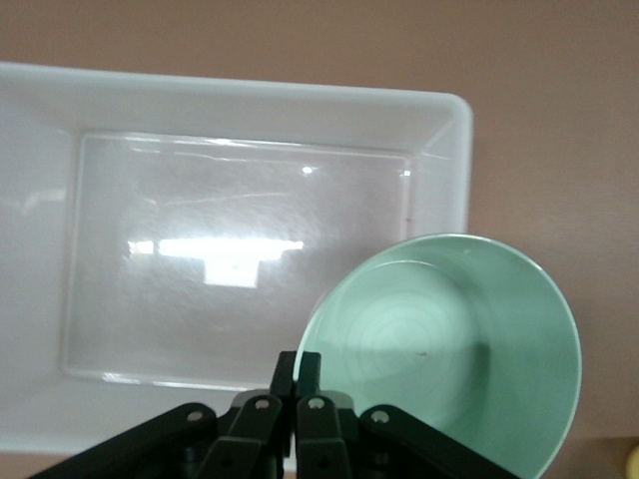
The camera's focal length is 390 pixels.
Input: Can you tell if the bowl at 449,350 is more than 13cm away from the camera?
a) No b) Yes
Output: b)
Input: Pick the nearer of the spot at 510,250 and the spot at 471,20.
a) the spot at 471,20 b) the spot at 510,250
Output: b)
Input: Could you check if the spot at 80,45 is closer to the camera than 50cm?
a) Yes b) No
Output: a)
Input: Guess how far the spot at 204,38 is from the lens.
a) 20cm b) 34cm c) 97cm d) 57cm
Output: b)
